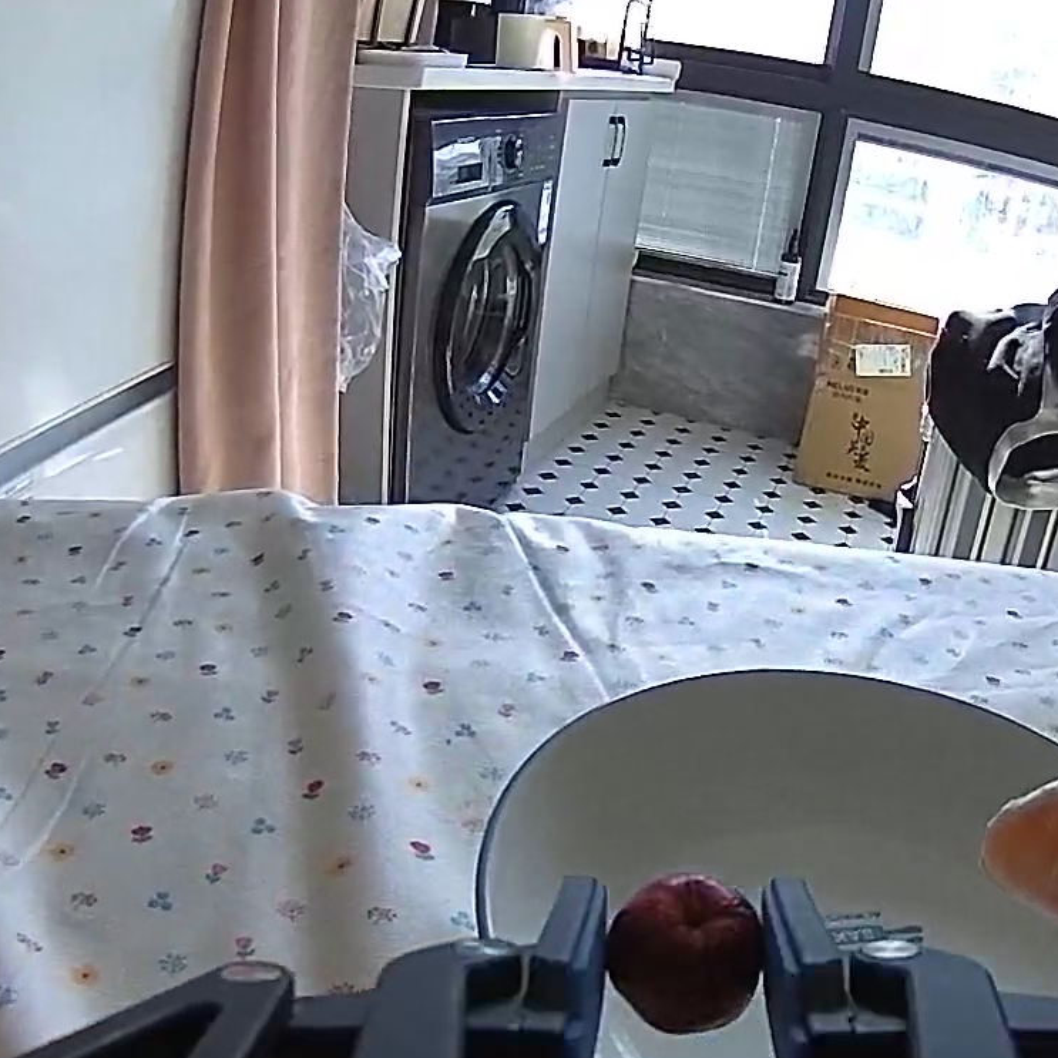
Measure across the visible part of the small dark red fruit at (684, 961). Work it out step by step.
Physical size ≈ 2.1 cm
Edges: (684, 875), (684, 1033)
Size in pixels = 1033 - 875 = 158 px
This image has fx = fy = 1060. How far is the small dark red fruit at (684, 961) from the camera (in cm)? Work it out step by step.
Distance = focal length · physical size / size in pixels = 1060 · 2.1 / 158 = 14.1 cm
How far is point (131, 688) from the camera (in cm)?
34.1
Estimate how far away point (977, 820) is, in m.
0.33
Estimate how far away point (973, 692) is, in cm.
43.0
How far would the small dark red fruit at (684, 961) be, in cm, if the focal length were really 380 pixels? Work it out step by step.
Distance = focal length · physical size / size in pixels = 380 · 2.1 / 158 = 5.1 cm
